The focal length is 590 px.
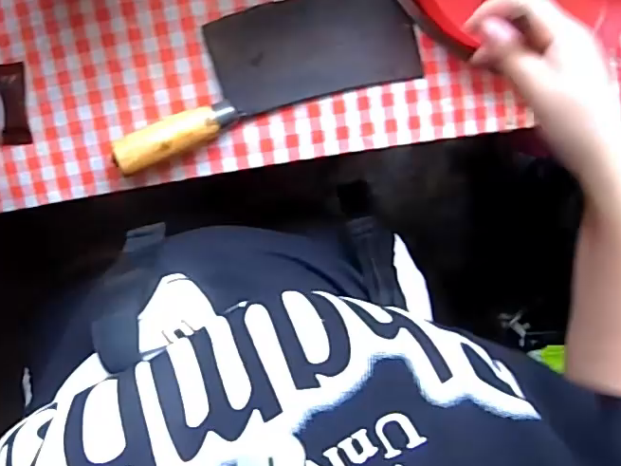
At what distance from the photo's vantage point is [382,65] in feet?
1.551

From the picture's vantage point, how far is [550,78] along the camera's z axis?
0.300 m

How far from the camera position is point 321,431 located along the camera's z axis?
0.213m

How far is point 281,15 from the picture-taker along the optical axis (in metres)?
0.447

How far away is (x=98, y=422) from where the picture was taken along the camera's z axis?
0.670 feet

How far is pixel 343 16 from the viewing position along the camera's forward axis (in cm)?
45.9

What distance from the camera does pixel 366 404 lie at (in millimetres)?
221

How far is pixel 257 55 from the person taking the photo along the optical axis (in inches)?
17.72
